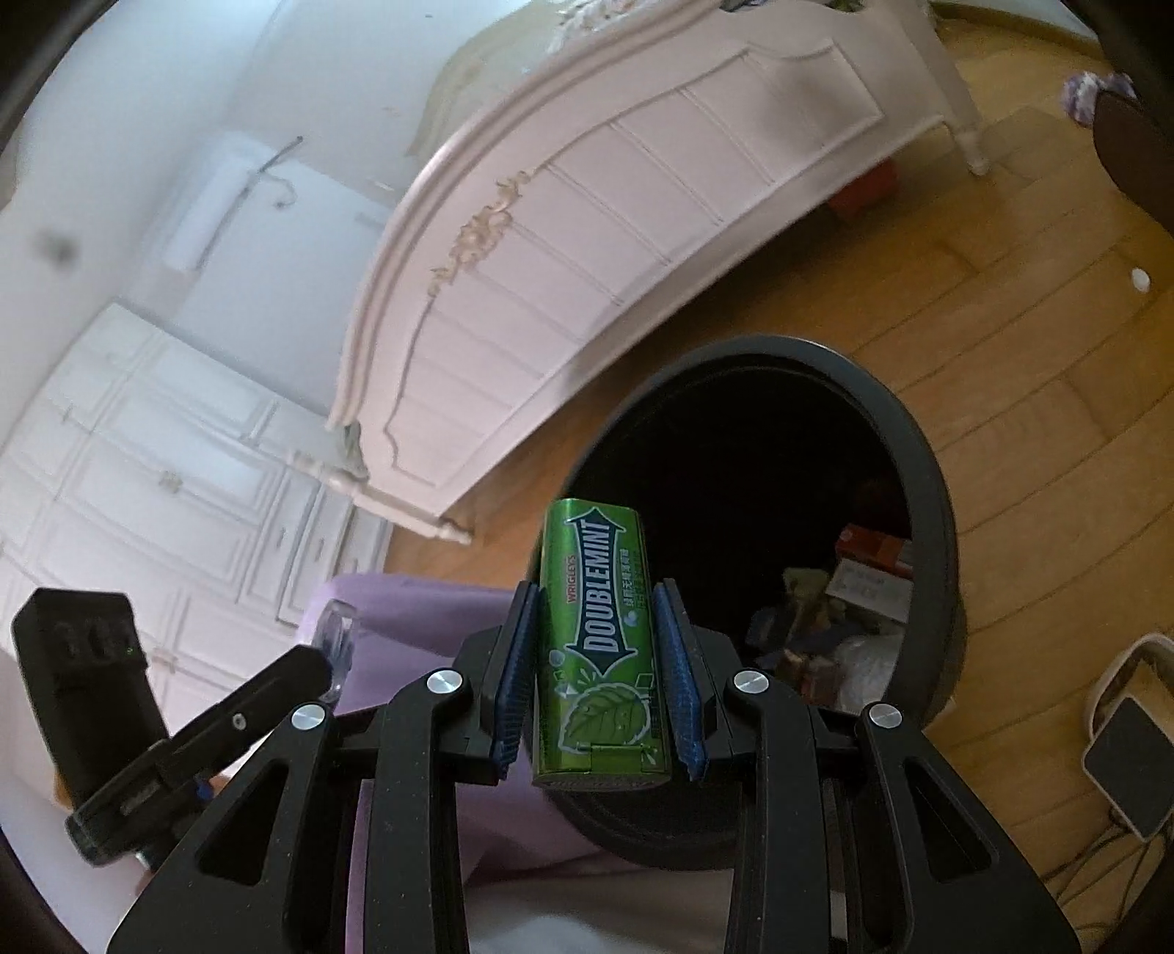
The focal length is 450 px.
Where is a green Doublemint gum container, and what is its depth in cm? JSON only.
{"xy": [599, 632], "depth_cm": 10.8}
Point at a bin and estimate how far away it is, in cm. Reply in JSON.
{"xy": [859, 588], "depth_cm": 33.0}
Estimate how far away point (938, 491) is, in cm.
11.8
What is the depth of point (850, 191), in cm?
70.6
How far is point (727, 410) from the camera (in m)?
0.278
